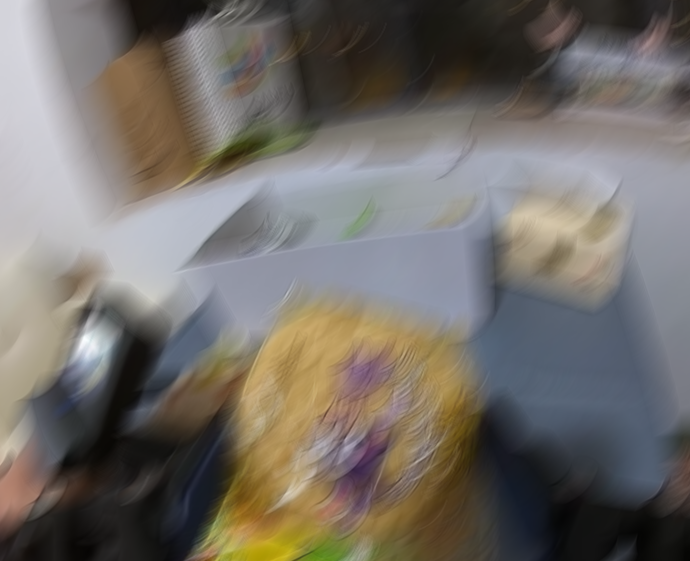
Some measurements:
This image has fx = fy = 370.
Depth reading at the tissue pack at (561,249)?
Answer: 322 mm
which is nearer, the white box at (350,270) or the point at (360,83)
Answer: the white box at (350,270)
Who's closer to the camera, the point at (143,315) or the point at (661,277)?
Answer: the point at (661,277)
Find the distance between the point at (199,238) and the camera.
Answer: 750 mm
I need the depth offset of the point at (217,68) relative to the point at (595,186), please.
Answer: 499 mm
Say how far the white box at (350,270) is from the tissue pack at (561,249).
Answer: 214 mm
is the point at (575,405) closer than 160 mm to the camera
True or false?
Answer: false
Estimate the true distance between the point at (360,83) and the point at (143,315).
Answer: 888 mm
